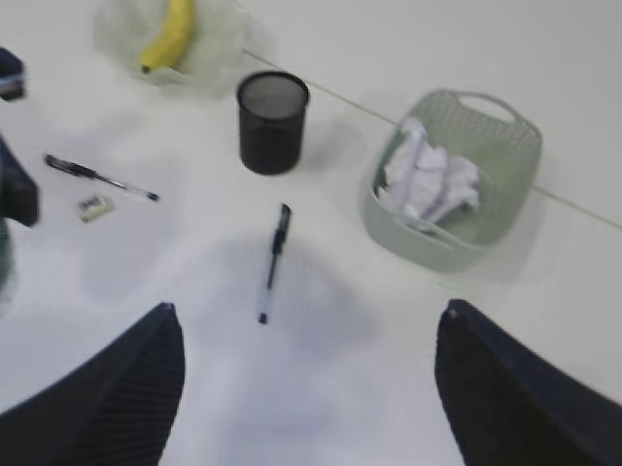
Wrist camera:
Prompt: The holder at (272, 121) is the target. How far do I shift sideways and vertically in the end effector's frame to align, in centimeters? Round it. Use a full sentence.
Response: To line the gripper up with the holder at (272, 121) in its own frame, it should move 3 centimeters to the left and 5 centimeters down.

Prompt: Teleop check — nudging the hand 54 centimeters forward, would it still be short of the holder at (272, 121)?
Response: no

